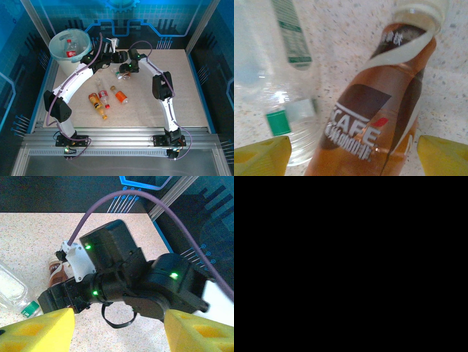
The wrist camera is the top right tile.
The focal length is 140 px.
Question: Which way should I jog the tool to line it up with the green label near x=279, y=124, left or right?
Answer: left

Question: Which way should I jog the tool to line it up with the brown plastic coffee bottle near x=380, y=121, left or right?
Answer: right

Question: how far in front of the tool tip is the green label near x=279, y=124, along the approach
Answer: 1.9 centimeters

